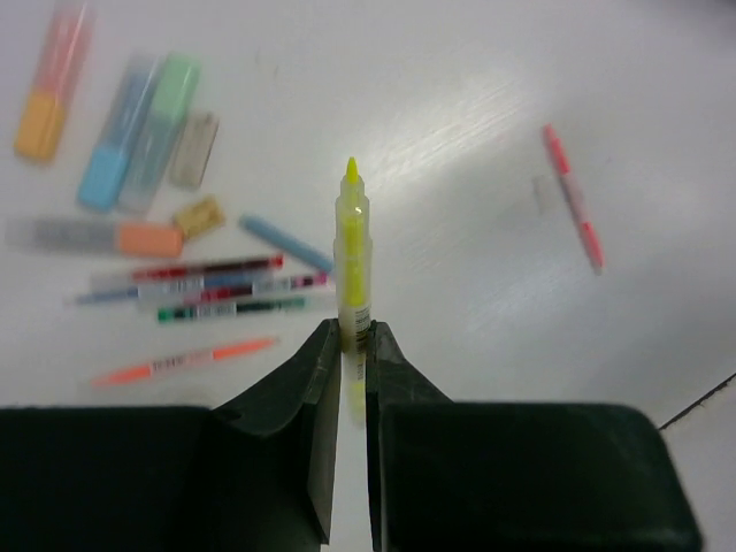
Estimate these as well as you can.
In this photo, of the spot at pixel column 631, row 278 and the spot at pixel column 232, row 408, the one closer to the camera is the spot at pixel column 232, row 408.
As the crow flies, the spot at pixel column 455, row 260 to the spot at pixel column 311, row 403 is 12.5 inches.
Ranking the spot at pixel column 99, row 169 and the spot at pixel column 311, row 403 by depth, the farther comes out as the spot at pixel column 99, row 169.
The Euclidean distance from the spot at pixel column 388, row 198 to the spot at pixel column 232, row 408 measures 12.1 inches.
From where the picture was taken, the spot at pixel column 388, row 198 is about 14.6 inches away.
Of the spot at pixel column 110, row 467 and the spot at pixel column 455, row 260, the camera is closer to the spot at pixel column 110, row 467.
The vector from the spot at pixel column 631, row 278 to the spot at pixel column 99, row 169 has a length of 18.0 inches.
